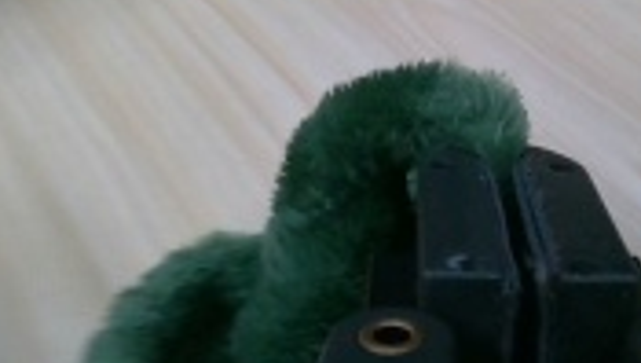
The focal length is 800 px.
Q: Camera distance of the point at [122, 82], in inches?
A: Approximately 10.9 in
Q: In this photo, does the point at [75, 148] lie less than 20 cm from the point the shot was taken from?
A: No
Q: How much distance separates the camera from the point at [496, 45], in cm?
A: Approximately 24.9 cm
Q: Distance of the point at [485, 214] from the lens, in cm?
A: Approximately 8.8 cm
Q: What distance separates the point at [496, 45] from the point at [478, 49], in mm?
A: Approximately 6 mm
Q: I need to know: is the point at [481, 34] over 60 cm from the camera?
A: No
